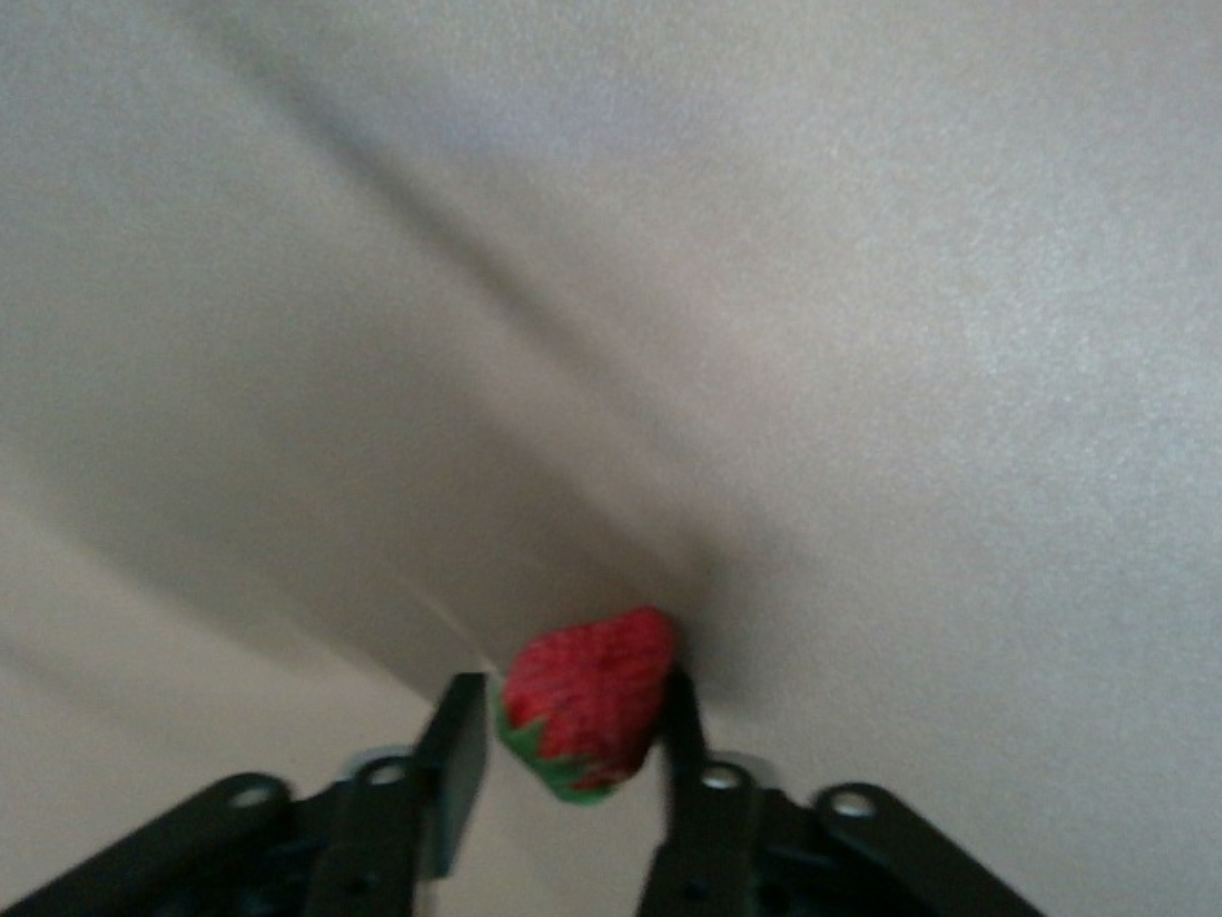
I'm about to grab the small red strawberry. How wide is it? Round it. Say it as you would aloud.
four centimetres
